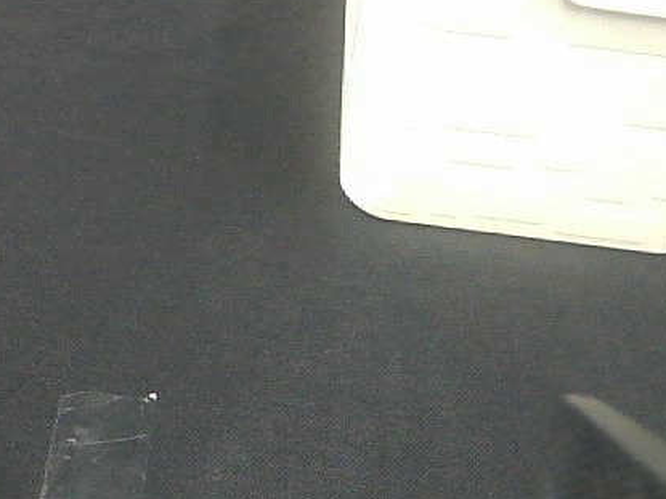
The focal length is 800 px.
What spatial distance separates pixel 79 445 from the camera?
0.354 meters

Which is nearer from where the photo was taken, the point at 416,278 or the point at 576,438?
the point at 576,438

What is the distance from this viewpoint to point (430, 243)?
46.5 centimetres

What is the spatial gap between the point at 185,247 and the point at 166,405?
97 mm

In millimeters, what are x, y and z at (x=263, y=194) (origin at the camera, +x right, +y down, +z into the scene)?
(-41, -32, 469)

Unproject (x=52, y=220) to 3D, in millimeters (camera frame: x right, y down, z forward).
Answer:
(-155, -16, 433)

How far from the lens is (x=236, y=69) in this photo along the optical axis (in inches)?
21.22

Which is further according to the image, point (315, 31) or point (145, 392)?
point (315, 31)

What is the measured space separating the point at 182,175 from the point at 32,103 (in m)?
0.110

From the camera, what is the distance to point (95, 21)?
1.801 ft

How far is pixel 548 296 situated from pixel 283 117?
0.196 metres

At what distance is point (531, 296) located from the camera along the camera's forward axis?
45.1cm

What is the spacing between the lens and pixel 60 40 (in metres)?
0.530

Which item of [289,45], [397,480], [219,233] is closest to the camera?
[397,480]

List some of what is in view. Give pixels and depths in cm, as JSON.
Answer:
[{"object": "white bin", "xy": [551, 82], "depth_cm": 37.9}]

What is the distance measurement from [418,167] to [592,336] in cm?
12.8

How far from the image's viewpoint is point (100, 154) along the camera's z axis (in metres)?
0.469

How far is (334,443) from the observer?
37.5 centimetres
